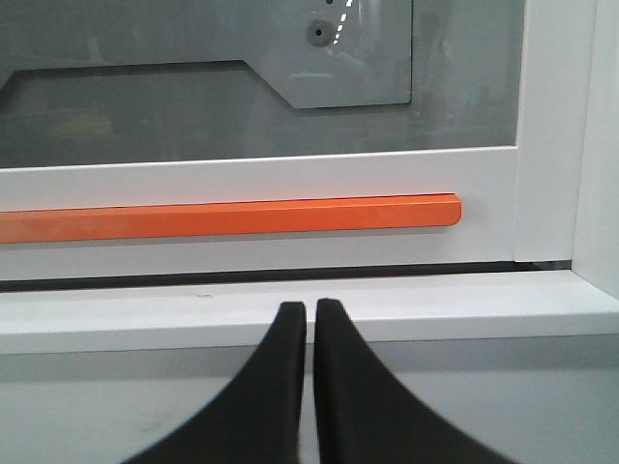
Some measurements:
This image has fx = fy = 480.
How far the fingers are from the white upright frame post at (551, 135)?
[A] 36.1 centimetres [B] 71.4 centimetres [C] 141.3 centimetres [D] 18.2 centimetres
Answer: [A]
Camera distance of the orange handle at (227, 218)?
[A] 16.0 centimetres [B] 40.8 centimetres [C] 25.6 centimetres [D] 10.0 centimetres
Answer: [B]
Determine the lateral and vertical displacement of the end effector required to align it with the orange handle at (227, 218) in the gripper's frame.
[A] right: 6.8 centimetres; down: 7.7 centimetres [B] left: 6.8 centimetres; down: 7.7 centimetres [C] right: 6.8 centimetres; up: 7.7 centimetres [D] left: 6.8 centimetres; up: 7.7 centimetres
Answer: [B]
